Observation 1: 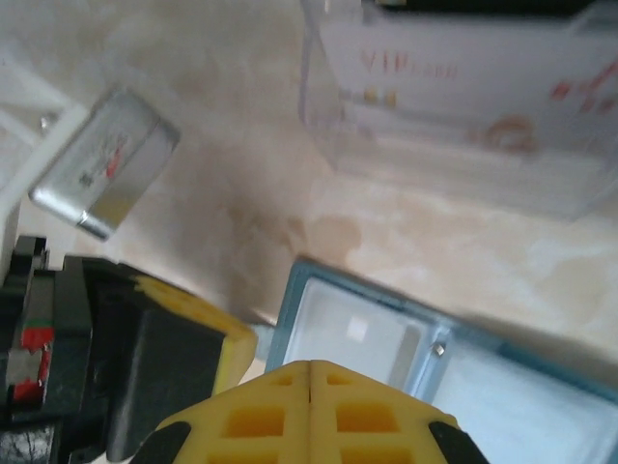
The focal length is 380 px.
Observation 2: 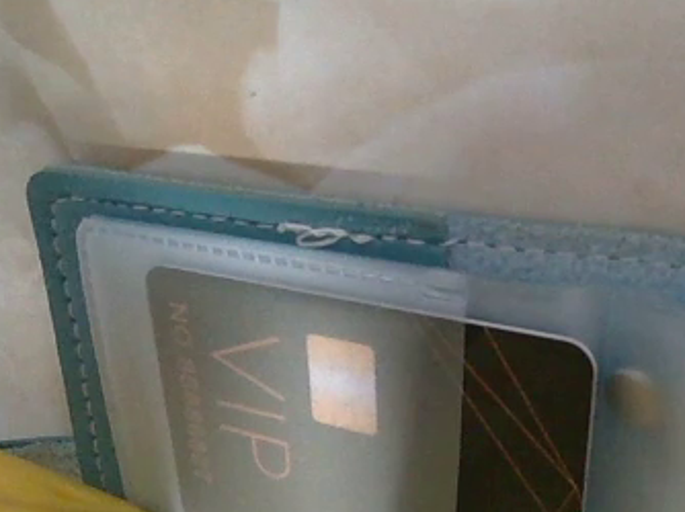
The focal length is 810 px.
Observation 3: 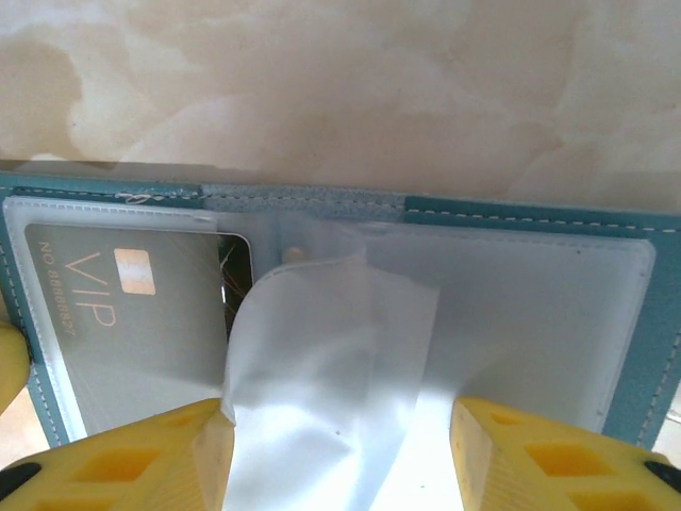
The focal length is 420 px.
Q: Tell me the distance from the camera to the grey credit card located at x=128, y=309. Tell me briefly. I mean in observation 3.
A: That's 9.7 centimeters.
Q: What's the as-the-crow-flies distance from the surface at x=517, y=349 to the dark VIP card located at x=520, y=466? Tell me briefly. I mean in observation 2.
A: Roughly 1.3 centimeters.
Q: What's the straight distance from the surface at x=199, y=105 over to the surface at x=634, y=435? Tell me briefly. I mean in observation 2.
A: Roughly 6.0 centimeters.
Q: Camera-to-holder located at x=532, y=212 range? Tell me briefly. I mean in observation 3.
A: It's roughly 8.3 centimeters from the lens.
